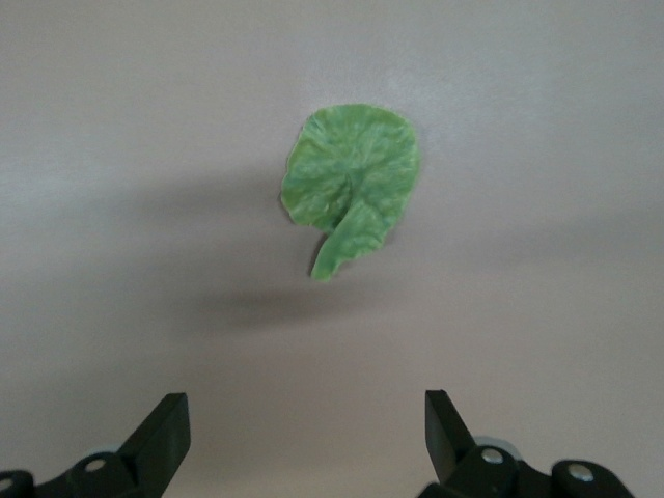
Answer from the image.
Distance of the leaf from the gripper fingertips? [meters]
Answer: ~0.212 meters
